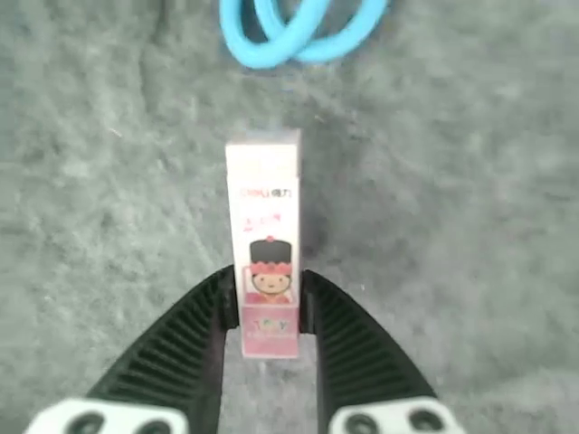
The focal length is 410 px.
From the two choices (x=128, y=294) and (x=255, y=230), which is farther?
(x=128, y=294)

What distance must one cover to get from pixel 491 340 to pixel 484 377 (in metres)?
0.020

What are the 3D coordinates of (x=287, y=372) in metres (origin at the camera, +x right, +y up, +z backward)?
(-0.004, -0.067, -0.177)

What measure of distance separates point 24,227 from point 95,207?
1.14 inches

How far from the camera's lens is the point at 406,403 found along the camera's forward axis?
0.076 meters

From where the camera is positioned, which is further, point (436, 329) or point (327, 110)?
point (436, 329)

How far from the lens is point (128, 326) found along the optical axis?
0.168 meters

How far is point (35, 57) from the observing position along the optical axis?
4.90 inches

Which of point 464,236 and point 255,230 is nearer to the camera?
point 255,230

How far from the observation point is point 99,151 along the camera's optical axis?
137 mm

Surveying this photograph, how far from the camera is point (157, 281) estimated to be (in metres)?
0.159

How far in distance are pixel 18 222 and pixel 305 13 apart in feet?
0.408

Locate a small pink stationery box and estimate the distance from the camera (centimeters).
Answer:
(263, 239), 11.0 centimeters

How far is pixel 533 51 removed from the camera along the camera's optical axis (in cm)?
12.1

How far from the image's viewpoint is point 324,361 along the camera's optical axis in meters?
0.094

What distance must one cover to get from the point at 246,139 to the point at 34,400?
17.1cm

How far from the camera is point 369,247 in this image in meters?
0.151

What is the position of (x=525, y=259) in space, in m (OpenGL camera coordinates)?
(0.085, -0.015, -0.152)
